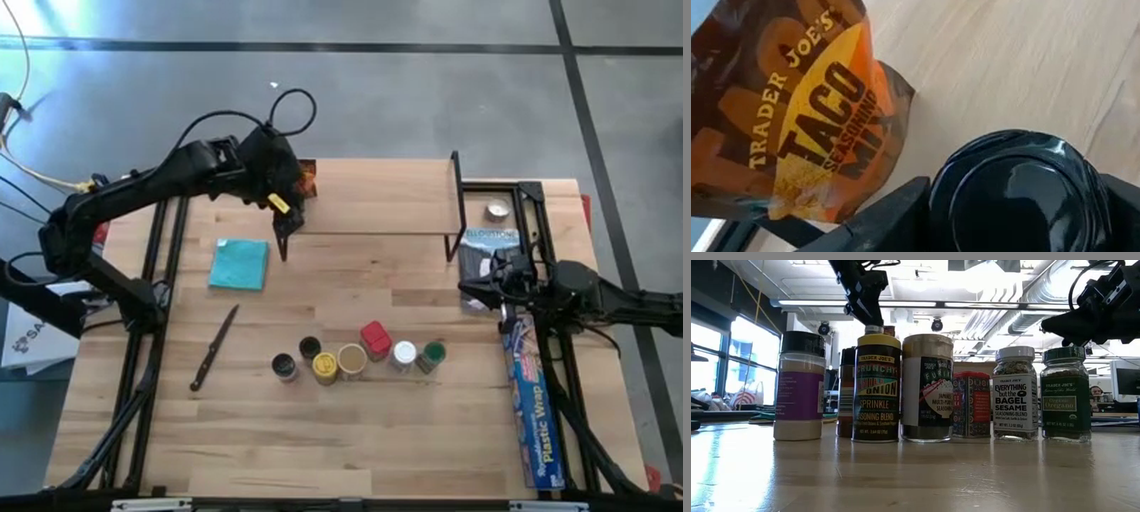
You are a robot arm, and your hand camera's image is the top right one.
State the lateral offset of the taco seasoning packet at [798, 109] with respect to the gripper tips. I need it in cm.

Maybe 6 cm to the left.

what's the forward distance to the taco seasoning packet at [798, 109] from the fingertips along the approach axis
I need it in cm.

Approx. 1 cm.

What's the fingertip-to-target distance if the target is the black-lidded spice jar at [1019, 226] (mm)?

It measures 22 mm.

